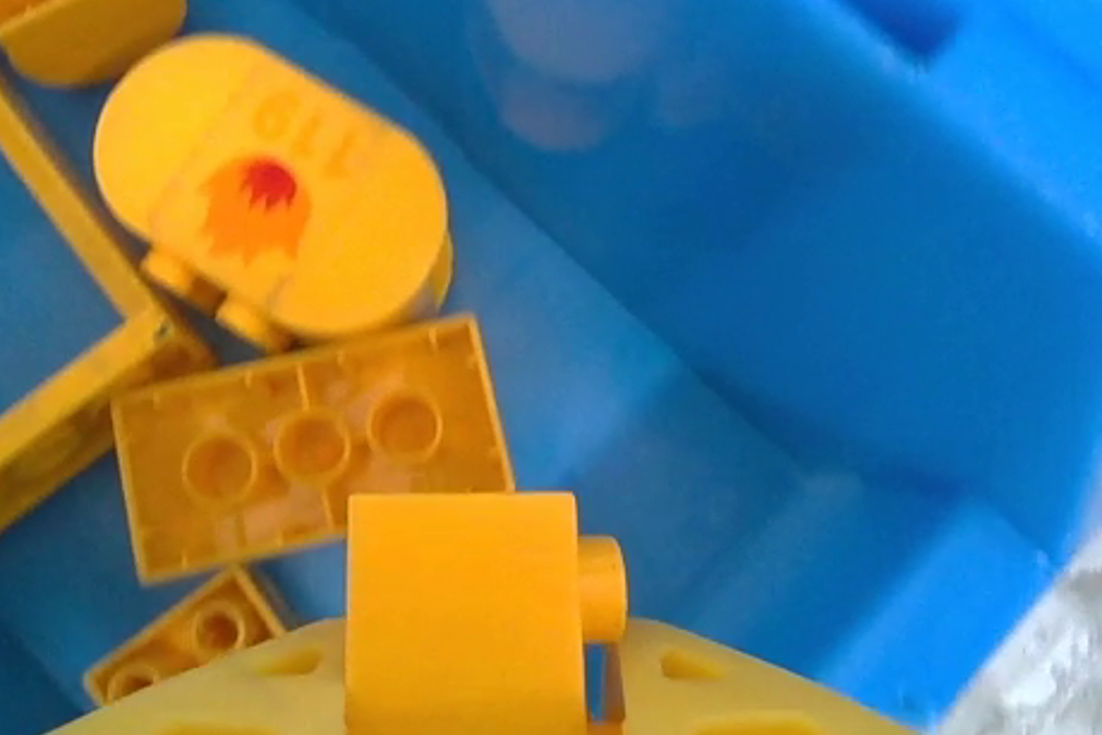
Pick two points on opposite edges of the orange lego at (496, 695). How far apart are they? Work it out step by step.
Real size ≈ 1.8 cm
Edge pixels: (346, 695), (585, 695)
Size in the image = 585 - 346 = 239 px
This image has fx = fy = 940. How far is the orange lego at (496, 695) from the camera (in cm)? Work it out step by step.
Distance from the camera = focal length * real size / size in the image = 940 * 1.8 / 239 = 7.1 cm
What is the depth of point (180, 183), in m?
0.156
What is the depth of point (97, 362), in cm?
15.2
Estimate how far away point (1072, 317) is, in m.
0.084
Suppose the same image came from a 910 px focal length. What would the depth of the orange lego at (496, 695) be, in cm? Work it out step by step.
Distance from the camera = focal length * real size / size in the image = 910 * 1.8 / 239 = 6.9 cm
